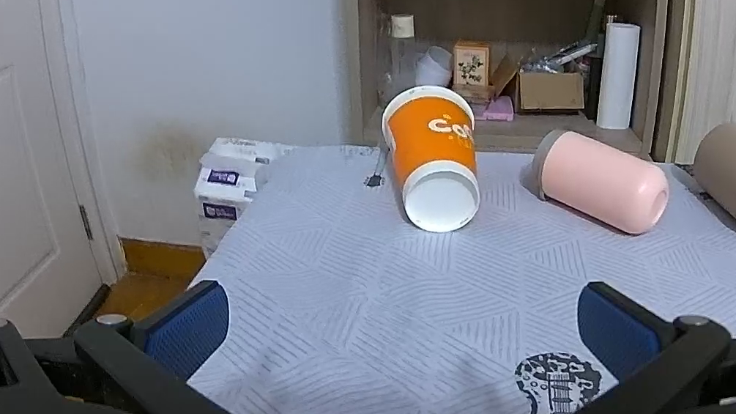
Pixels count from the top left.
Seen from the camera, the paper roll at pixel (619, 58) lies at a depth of 836 millimeters.
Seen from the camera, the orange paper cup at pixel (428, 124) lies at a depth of 466 millimeters.
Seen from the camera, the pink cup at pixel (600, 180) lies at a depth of 424 millimeters.
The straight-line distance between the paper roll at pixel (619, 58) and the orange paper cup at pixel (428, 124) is 520 millimeters.
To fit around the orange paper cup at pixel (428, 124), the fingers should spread 68 millimeters.
